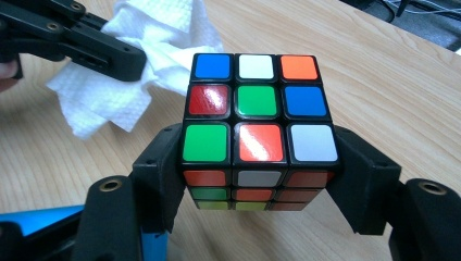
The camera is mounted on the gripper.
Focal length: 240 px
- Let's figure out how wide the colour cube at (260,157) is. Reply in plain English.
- The colour cube at (260,157) measures 49 millimetres across.
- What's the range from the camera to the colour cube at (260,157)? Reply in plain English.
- The depth of the colour cube at (260,157) is 72 millimetres.
